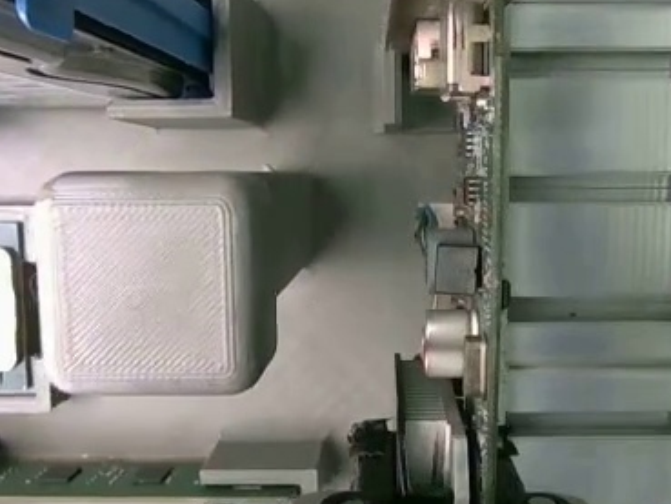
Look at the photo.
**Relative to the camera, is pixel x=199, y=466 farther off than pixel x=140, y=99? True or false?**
True

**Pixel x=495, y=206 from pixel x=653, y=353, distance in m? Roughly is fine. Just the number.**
0.15

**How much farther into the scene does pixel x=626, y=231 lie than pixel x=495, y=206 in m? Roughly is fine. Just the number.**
0.11

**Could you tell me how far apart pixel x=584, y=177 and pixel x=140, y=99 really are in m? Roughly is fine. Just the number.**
0.14

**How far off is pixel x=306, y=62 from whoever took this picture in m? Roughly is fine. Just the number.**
0.22

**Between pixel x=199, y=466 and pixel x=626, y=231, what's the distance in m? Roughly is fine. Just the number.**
0.16

